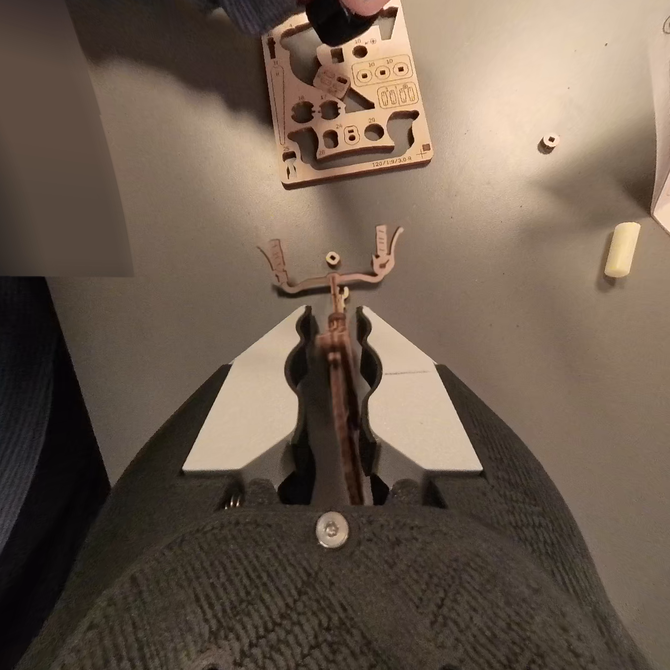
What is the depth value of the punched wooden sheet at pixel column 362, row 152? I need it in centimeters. 16.8 centimeters
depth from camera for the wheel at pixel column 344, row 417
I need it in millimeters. 138 millimeters
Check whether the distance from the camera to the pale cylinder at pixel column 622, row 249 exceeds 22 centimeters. no
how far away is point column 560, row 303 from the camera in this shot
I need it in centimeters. 15.2 centimeters
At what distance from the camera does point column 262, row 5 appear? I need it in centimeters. 14.8 centimeters
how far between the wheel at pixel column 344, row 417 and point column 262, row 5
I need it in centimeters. 21.9 centimeters
